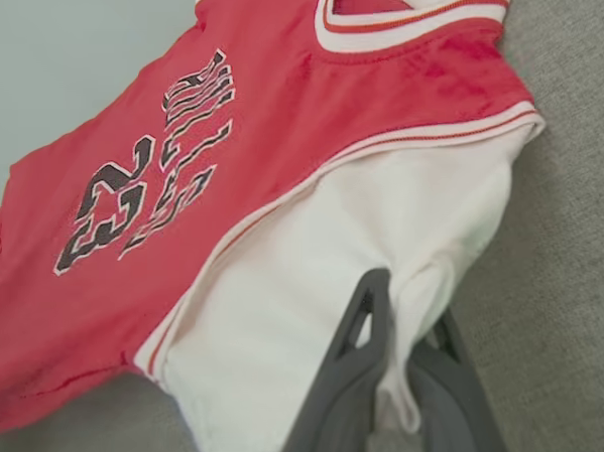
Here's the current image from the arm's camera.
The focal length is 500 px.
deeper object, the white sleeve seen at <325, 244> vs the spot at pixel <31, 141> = the spot at pixel <31, 141>
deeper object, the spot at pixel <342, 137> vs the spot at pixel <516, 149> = the spot at pixel <342, 137>
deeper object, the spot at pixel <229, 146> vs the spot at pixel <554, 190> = the spot at pixel <229, 146>
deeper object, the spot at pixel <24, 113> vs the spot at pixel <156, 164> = the spot at pixel <24, 113>
